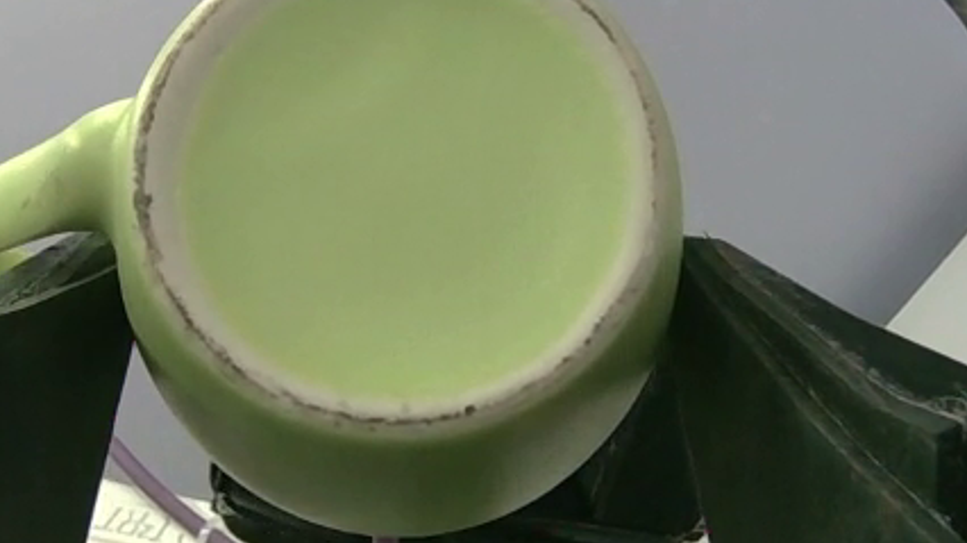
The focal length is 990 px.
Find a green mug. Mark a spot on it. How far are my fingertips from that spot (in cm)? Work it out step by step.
Where the fingertips would meet: pixel (399, 254), depth ≈ 14.9 cm
Green mug: pixel (375, 185), depth ≈ 10.3 cm
Forward = object depth − fingertip depth = 10.3 − 14.9 = -4.6 cm
Right of the fingertips ≈ -0.2 cm
Down from the fingertips ≈ -1.3 cm
Total distance = √(forward² + right² + down²) = √((-4.6)² + (-0.2)² + (-1.3)²) = 4.8 cm
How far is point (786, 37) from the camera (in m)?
0.771
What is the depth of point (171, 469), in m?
0.697
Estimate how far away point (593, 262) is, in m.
0.101
